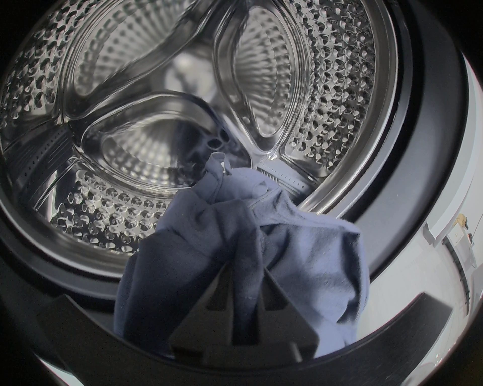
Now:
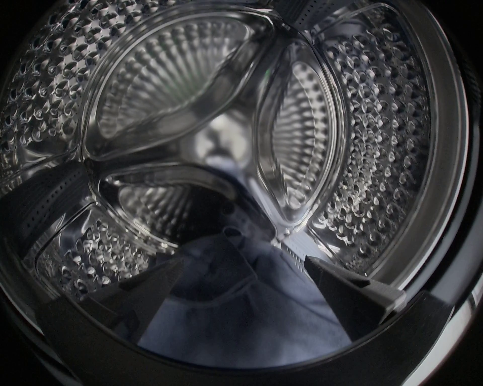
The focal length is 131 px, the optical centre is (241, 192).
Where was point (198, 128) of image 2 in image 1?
[165, 64]
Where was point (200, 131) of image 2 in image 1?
[167, 68]
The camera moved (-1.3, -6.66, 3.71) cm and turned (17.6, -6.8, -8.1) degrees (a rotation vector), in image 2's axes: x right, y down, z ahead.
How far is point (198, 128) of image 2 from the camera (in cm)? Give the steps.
Same point in image 1: (165, 64)
Lens distortion: too large to triangulate
Depth by eye ~ 15.7 cm
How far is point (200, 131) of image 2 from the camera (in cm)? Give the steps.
Same point in image 1: (167, 68)
Lens distortion: too large to triangulate
Depth by eye ~ 16.0 cm
